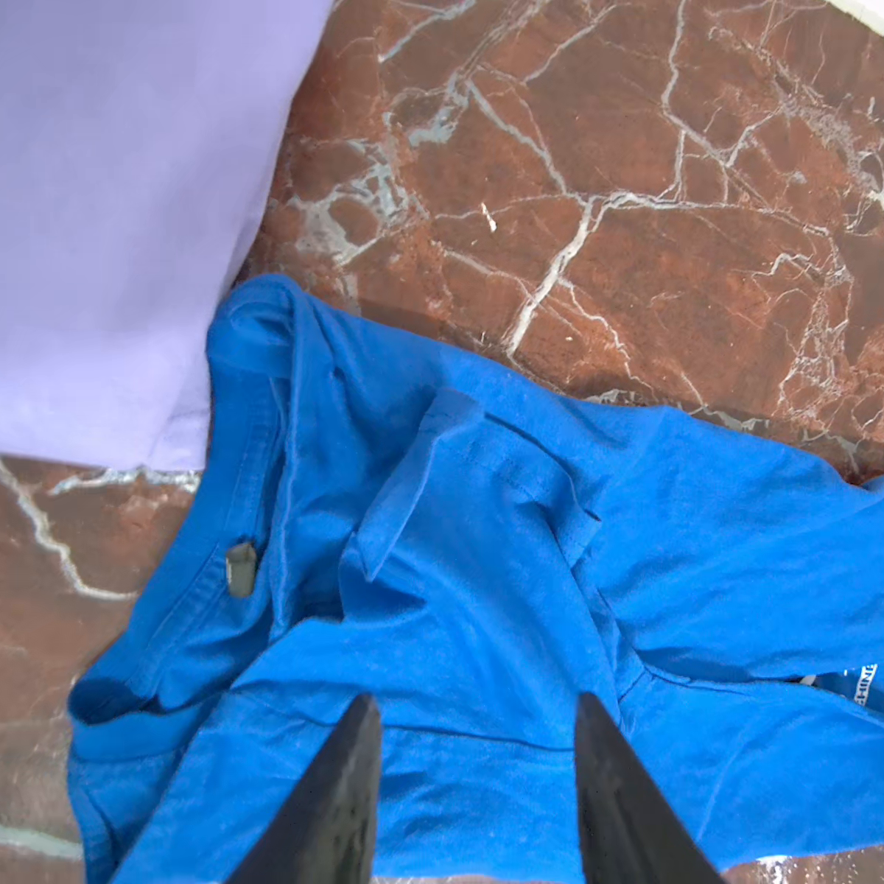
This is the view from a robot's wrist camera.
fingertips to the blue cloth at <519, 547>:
5.2 in
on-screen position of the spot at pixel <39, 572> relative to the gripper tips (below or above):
above
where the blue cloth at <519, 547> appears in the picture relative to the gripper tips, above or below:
above
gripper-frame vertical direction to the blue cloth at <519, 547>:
down
